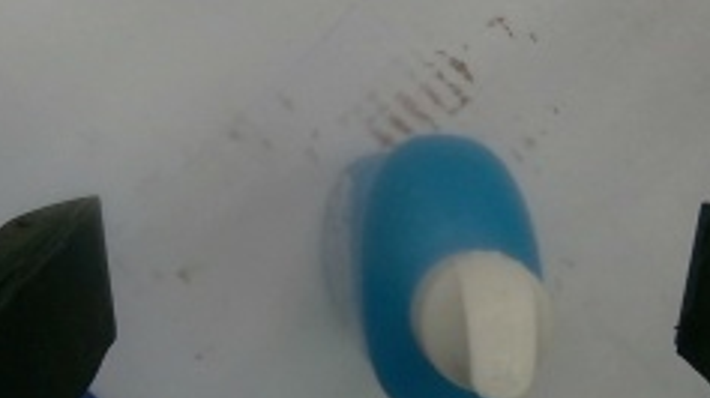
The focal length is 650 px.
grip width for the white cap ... 29 mm.
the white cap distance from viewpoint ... 148 mm.
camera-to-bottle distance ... 165 mm.
